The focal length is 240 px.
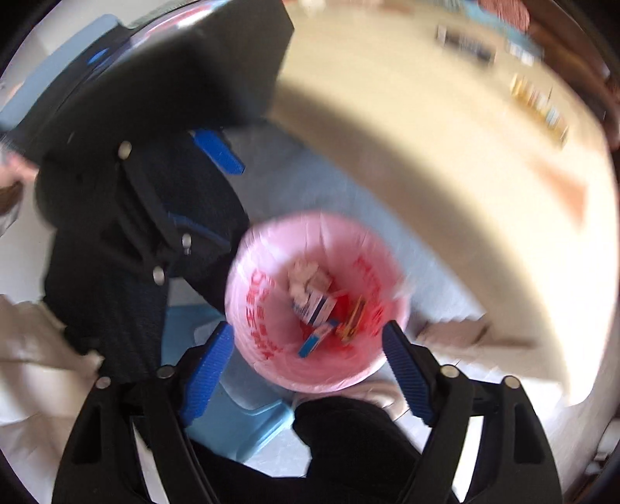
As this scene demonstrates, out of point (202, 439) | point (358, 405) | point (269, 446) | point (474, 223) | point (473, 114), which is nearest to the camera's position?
point (474, 223)

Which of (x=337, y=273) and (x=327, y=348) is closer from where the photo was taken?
(x=327, y=348)

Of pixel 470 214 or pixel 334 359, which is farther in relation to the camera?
pixel 334 359

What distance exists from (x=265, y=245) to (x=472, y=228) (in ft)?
0.963

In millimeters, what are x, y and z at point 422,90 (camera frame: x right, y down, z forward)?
(113, -168, 169)

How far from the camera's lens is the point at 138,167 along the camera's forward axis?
0.082 metres

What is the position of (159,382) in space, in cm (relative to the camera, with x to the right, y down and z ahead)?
(-5.0, 4.1, 6.2)

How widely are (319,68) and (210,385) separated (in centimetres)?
28.0

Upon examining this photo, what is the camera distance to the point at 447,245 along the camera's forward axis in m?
0.167

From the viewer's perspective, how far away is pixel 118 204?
8.0 cm

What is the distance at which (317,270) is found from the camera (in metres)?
0.536

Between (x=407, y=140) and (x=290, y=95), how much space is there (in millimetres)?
124

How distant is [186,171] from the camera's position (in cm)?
24.7

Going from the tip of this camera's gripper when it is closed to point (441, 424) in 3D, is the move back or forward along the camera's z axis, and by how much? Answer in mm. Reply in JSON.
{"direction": "back", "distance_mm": 81}

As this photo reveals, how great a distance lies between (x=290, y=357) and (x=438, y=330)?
31.0cm

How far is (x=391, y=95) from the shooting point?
0.169m

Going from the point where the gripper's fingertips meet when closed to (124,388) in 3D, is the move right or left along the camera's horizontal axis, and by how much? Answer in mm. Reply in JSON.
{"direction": "left", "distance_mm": 67}

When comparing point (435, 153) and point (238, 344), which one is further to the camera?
point (238, 344)

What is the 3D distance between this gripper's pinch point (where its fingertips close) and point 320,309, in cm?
34.3

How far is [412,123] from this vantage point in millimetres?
158

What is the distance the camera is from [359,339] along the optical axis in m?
0.420

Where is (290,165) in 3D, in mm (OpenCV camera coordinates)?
(-54, -308, 717)

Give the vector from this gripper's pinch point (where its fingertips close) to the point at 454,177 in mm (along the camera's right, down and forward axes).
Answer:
(106, -98, 12)

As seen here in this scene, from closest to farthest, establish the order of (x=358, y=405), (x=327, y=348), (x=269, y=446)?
(x=358, y=405)
(x=327, y=348)
(x=269, y=446)

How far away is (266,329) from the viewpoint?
41.9 centimetres

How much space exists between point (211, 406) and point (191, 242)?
1.029 feet

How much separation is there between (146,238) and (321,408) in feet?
1.301
